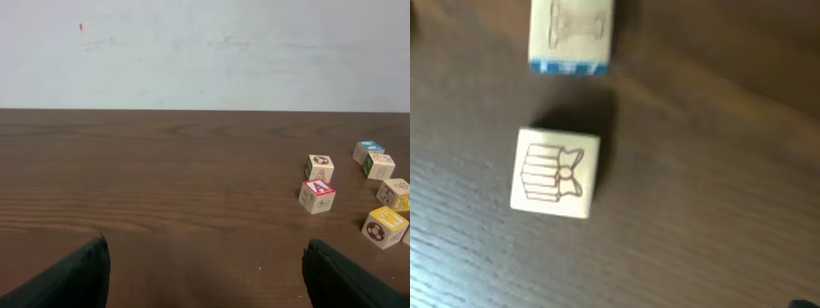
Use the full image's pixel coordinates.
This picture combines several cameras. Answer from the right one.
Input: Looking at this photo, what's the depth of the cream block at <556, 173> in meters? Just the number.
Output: 0.192
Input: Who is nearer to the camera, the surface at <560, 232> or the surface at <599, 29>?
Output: surface at <599, 29>
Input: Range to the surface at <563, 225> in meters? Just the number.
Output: 0.222
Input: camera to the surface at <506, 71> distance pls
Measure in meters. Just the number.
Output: 0.217
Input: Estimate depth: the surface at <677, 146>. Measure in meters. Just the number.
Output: 0.225
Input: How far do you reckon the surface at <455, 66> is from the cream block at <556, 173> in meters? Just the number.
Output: 0.069
